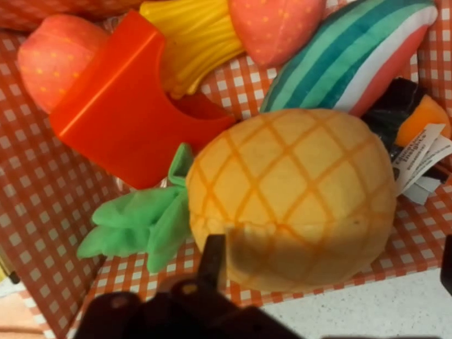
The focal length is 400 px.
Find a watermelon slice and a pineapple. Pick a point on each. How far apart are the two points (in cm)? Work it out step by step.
Watermelon slice: pixel (339, 60), depth ≈ 19.2 cm
Pineapple: pixel (290, 186), depth ≈ 15.3 cm
Offset in the image plane ≈ 6.7 cm
Depth offset = 19.2 - 15.3 = 3.9 cm
Distance = √(offset in the image plane² + depth offset²) = √(6.7² + 3.9²) = 7.8 cm
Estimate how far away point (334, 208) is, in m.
0.150
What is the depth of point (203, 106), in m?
0.230
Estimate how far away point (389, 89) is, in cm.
21.6
